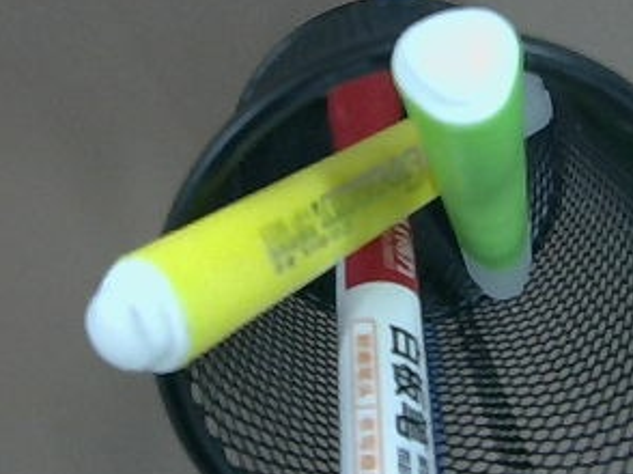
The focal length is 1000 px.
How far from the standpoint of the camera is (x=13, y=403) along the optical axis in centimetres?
26.5

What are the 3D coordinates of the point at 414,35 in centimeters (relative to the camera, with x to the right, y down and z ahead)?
(1.2, -2.5, 12.2)

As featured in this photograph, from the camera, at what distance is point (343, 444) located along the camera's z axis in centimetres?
15.5

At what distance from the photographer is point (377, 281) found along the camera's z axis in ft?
0.537

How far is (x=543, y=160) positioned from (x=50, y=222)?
4.75 inches

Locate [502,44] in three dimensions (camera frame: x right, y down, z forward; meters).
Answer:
(0.023, -0.024, 0.120)

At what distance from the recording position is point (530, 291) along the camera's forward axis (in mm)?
220

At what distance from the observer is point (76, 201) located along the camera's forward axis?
0.247 meters

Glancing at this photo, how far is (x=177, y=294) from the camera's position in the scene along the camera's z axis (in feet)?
0.417

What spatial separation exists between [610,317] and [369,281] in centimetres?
5.5

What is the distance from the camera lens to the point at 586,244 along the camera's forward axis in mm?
209

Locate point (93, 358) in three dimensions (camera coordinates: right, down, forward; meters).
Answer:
(-0.057, 0.031, 0.260)

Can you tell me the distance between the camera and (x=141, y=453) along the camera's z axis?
26.9 cm

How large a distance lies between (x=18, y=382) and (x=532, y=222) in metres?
0.136

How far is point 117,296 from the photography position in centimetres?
12.7

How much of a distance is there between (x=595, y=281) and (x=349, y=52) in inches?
3.29
